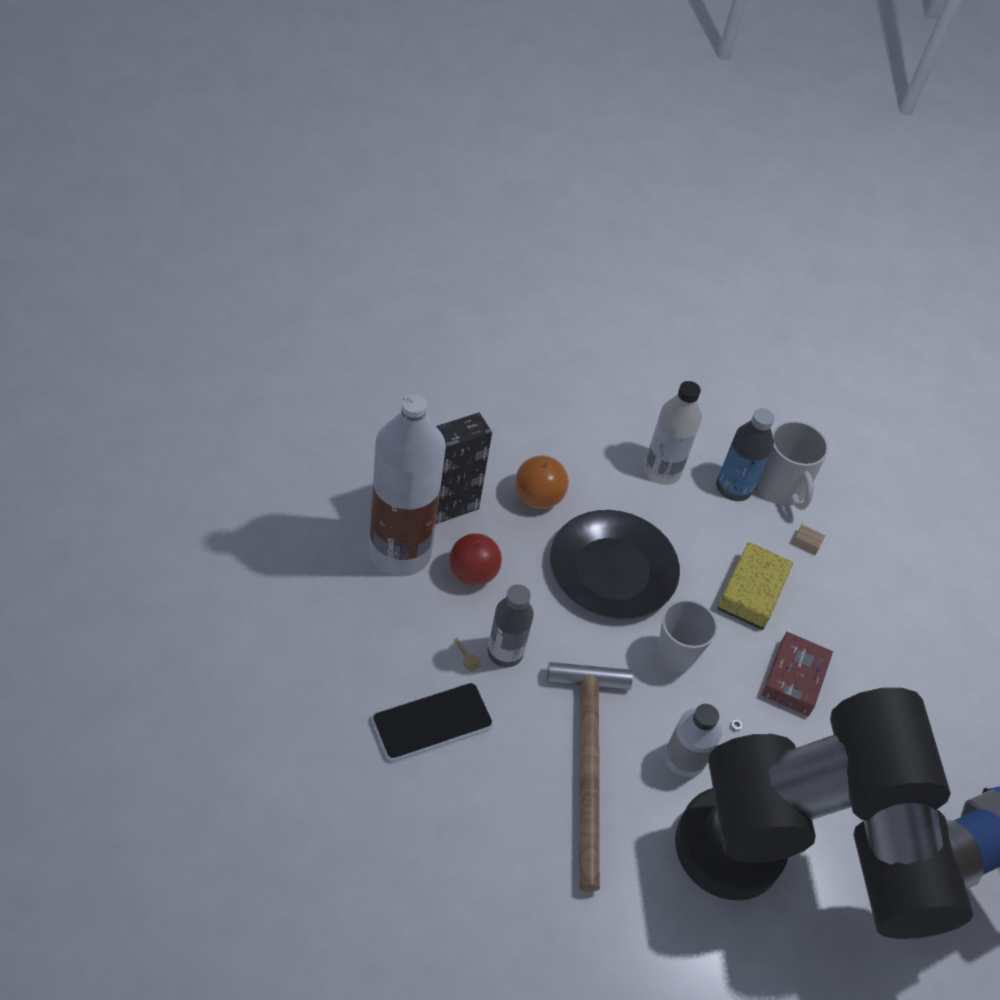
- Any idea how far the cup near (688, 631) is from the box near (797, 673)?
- 15 cm.
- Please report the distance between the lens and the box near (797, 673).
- 174 cm.
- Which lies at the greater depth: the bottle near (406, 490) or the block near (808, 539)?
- The block.
